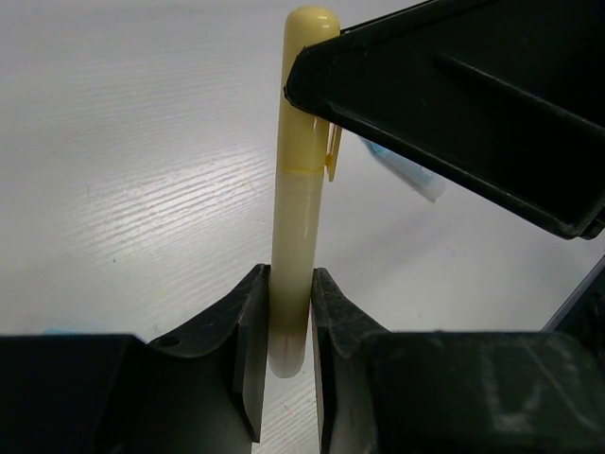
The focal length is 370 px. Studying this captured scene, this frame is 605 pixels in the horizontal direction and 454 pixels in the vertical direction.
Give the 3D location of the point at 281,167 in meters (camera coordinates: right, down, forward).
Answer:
(-0.007, -0.018, 0.103)

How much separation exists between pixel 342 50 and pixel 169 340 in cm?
7.4

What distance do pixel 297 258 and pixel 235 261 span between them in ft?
0.521

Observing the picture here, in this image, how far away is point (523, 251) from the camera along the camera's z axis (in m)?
0.418

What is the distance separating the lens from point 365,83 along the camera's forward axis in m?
0.087

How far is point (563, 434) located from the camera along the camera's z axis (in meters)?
0.029

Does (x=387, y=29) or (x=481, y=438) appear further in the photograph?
(x=387, y=29)

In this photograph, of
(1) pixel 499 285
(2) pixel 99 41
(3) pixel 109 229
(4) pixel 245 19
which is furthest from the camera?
(1) pixel 499 285

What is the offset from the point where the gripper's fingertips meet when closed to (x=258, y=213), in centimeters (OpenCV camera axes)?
(-3.0, -3.1, 13.4)

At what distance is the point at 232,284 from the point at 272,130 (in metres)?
0.135

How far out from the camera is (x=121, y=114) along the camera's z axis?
0.258 meters

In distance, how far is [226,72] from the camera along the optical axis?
0.308 metres

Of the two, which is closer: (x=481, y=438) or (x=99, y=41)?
(x=481, y=438)

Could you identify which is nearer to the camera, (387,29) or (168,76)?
(387,29)

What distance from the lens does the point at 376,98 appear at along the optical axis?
0.088 metres

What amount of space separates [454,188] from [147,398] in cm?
40.7

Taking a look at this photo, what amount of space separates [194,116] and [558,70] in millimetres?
252

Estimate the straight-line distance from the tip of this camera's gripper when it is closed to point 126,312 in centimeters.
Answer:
13.2

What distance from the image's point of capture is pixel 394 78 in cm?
8.6

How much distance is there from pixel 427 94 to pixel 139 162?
22.2cm

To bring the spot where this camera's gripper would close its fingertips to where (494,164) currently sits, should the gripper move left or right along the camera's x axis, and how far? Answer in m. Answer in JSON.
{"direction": "right", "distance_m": 0.052}

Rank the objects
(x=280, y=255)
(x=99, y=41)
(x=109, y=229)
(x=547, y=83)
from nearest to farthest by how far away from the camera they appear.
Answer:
1. (x=547, y=83)
2. (x=280, y=255)
3. (x=109, y=229)
4. (x=99, y=41)

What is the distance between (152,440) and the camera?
0.034 meters

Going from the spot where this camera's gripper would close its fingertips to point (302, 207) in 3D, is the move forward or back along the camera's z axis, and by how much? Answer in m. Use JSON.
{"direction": "back", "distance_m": 0.043}

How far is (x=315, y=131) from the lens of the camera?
98mm

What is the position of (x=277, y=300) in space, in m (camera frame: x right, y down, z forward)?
(-0.008, 0.020, 0.112)

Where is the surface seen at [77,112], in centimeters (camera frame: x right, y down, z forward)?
(-15.3, -8.1, 24.6)
